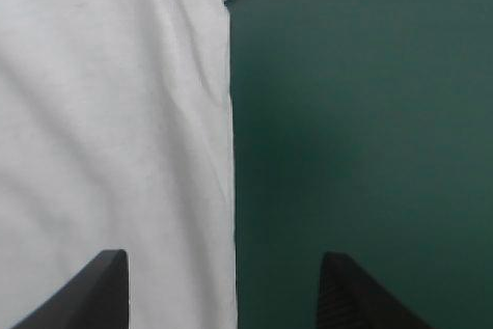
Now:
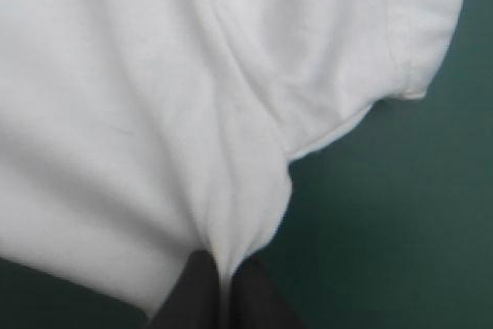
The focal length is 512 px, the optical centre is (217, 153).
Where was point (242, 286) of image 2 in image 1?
on the gripper
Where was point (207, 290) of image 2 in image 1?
on the gripper
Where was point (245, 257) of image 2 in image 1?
on the gripper
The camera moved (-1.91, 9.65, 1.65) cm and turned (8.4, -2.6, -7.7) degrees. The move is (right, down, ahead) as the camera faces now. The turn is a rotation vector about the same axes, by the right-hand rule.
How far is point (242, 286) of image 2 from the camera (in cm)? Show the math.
Same point in image 1: it moves with the camera, so can't triangulate
Depth by eye ~ 9.9 cm
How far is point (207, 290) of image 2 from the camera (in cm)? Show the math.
Same point in image 1: it moves with the camera, so can't triangulate
Depth by eye ~ 9.8 cm
